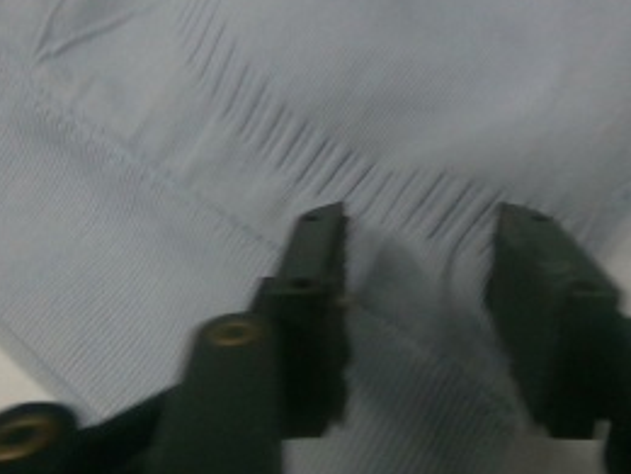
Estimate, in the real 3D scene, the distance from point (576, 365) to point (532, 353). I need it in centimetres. The distance is about 0.7 centimetres.
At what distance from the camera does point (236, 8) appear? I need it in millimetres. It's about 163 millimetres away.
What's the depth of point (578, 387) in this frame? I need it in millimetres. Somewhere near 73 millimetres.
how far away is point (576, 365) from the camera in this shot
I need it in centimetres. Estimated at 7.2 centimetres.
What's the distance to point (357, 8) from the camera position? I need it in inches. It's about 5.9 inches away.
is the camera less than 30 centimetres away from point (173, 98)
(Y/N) Y.
